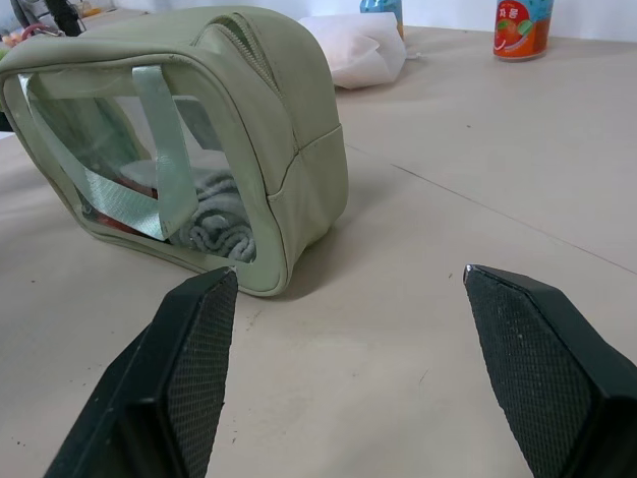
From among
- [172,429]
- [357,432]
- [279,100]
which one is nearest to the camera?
[172,429]

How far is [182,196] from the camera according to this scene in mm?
239

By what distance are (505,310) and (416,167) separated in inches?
10.52

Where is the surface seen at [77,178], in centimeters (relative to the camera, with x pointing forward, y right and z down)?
(29.1, -17.8, -4.5)

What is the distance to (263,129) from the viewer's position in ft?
0.653

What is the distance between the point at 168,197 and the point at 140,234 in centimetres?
7.8

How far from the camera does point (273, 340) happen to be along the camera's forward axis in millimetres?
224

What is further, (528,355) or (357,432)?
(357,432)

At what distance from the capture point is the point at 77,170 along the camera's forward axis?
0.940 feet

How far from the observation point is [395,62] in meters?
0.504

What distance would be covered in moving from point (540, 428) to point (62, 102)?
310 millimetres

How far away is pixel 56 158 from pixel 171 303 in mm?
279

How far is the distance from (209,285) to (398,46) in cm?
50.9

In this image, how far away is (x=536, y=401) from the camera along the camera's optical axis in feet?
0.236

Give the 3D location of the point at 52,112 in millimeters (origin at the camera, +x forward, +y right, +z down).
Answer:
(267, -181, -86)

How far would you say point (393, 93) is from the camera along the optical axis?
48.1cm

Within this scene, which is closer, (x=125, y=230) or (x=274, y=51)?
(x=274, y=51)

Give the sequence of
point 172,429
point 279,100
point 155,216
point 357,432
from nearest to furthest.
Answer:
point 172,429
point 357,432
point 279,100
point 155,216

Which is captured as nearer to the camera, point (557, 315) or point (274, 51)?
point (557, 315)

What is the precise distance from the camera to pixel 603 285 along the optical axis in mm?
208

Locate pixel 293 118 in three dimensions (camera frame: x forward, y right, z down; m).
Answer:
(0.225, -0.014, -0.068)

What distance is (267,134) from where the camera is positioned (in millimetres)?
201

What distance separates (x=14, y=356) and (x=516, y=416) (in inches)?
11.51
